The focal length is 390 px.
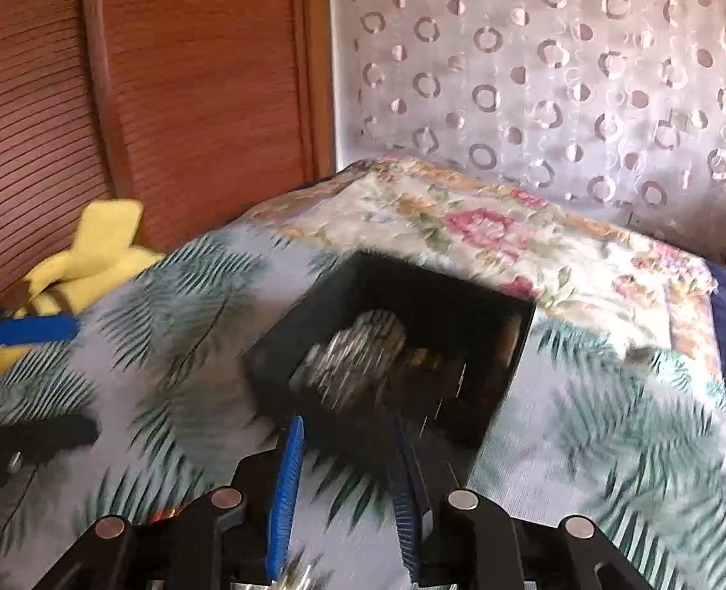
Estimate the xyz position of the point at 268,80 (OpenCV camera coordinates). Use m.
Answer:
(-0.283, -0.674, 1.051)

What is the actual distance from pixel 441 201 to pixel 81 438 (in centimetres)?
120.6

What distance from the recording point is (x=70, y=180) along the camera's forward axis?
2.172 feet

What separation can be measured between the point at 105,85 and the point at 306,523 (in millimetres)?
907

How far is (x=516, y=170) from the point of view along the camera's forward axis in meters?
1.857

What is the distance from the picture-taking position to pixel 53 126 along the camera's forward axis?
1.893ft

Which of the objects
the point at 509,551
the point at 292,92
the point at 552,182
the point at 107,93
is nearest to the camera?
the point at 509,551

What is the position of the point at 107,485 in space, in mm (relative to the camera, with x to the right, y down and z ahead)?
(-155, 113, 177)

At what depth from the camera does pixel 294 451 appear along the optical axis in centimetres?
9.5

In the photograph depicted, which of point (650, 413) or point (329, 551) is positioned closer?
point (329, 551)

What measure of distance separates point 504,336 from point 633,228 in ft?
6.538

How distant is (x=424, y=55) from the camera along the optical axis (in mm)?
1762

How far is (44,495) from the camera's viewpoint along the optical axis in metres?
0.162

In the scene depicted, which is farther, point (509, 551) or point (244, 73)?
point (244, 73)

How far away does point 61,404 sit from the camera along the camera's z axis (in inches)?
8.88

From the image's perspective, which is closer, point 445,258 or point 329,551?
point 329,551

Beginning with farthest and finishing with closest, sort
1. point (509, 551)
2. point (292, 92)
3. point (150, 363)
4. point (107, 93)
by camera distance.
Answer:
1. point (292, 92)
2. point (107, 93)
3. point (150, 363)
4. point (509, 551)

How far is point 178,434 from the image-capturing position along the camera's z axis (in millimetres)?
212

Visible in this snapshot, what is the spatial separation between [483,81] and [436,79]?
9.99 inches

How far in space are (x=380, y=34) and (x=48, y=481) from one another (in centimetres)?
228.3

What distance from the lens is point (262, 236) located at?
1.377ft

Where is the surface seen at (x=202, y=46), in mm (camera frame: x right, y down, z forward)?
(-407, -671, 808)

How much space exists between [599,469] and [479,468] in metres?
0.079
